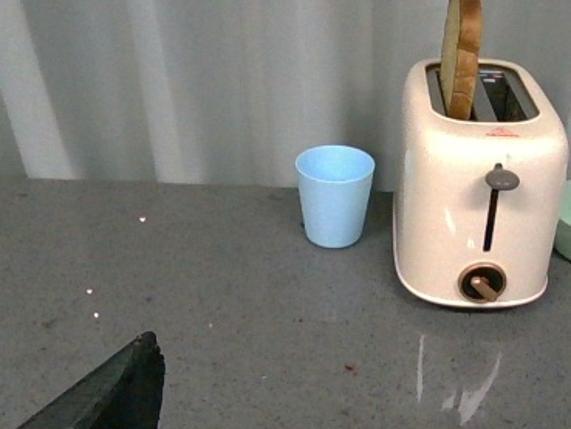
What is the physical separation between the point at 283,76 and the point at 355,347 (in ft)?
1.02

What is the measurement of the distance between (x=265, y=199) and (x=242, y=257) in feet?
0.40

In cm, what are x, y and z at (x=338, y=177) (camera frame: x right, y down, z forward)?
(5.7, -3.9, 65.5)

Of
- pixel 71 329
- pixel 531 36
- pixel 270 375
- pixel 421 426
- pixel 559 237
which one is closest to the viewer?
pixel 421 426

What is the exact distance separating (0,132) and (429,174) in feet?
1.81

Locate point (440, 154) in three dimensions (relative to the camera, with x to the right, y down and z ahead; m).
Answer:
(0.118, -0.046, 0.461)

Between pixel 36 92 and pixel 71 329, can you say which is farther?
pixel 36 92

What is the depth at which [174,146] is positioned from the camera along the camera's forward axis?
0.73 metres

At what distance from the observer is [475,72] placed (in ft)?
1.66

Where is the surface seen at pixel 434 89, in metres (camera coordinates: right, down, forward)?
(0.136, -0.114, 0.554)

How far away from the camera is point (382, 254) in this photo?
0.62 m

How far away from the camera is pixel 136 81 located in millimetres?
710

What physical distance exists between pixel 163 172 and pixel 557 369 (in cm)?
49.2

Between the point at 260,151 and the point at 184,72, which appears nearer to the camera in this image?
the point at 184,72

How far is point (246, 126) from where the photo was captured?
73.4 cm

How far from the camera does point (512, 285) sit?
0.50 metres

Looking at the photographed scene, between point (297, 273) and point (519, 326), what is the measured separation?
0.21 metres

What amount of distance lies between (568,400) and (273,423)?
22.2 centimetres

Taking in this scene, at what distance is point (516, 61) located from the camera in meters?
0.66

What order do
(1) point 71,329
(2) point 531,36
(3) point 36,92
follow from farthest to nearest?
(3) point 36,92 → (2) point 531,36 → (1) point 71,329

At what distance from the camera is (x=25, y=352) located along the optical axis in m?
0.52

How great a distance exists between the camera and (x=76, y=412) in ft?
0.26

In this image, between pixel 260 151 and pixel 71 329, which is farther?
pixel 260 151
